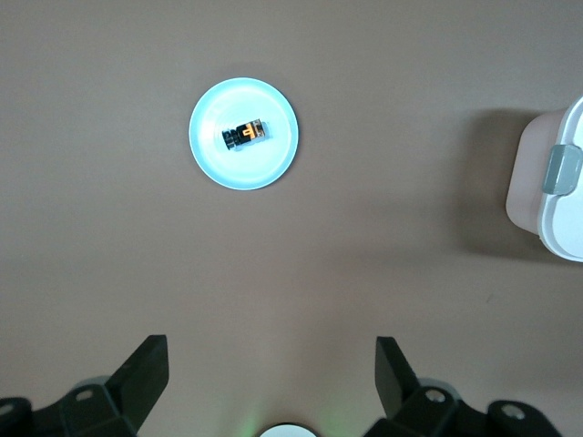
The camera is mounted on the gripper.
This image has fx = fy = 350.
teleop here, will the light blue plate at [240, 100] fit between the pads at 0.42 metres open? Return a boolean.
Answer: True
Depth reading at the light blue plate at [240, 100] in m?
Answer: 0.596
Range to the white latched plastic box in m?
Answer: 0.473
